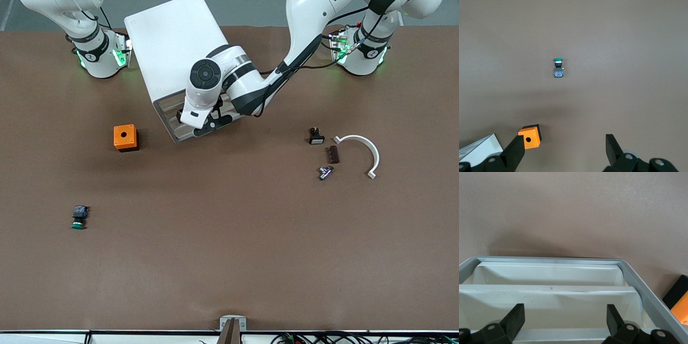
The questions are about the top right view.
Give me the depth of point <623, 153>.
about 115 millimetres
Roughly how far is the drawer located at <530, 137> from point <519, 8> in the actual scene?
about 537 millimetres
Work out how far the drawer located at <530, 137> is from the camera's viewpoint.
about 577 millimetres
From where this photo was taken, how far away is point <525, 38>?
about 586 millimetres
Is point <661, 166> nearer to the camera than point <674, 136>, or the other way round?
point <661, 166>
